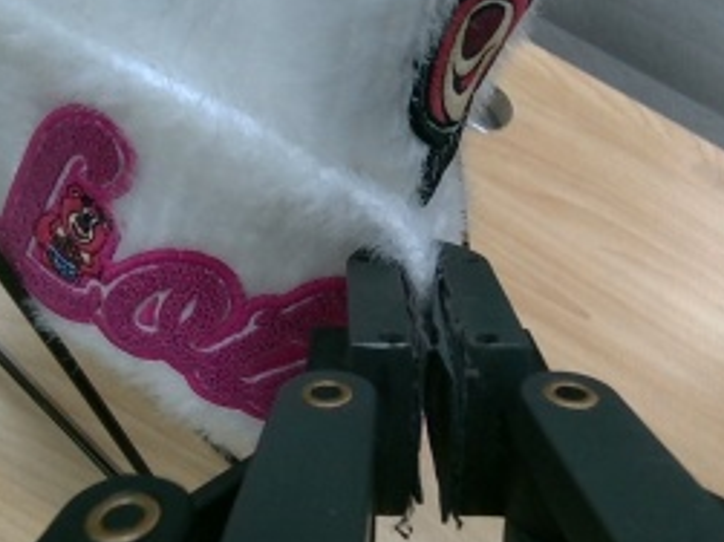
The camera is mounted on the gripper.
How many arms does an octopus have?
Eight arms.
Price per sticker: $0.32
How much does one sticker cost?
$0.32
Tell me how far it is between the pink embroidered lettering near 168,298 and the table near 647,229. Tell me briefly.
My estimate is 30.7 cm.
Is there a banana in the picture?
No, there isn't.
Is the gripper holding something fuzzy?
Yes, a fuzzy white item.
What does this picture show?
A black gripper is pinching a fluffy white item with pink lettering and a small bear design, above a light wood-grain surface.
